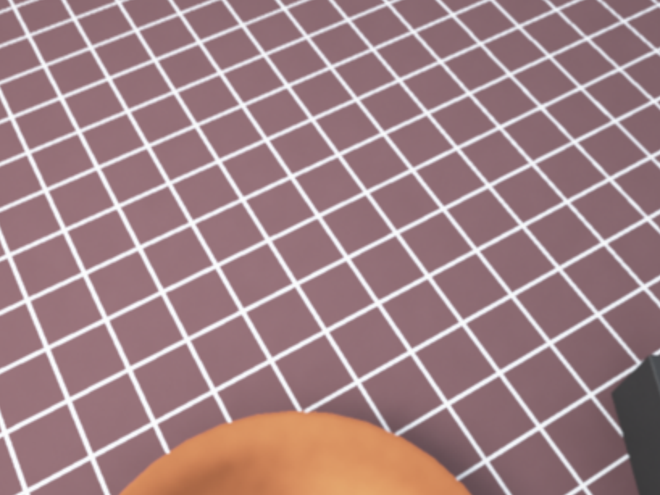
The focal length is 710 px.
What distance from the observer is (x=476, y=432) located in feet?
1.195

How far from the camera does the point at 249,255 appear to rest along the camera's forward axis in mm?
420

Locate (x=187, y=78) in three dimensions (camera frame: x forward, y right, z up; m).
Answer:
(0.492, -0.098, 0.117)

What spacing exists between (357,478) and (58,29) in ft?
1.258

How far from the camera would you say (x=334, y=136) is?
0.465 metres

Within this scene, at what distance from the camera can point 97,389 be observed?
0.379 metres

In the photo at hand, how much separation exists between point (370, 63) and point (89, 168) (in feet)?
0.662

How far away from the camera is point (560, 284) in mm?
408

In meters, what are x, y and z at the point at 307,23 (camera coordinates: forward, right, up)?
(0.519, -0.016, 0.163)

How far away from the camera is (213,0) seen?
1.745ft

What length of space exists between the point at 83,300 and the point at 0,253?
2.46 inches

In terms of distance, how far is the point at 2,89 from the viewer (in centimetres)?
48.9

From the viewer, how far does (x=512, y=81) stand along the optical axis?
1.601 feet

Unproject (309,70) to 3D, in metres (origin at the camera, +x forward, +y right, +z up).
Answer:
(0.495, -0.014, 0.123)

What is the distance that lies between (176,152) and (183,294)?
104 millimetres

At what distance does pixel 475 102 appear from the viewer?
479 millimetres

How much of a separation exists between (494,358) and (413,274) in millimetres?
66
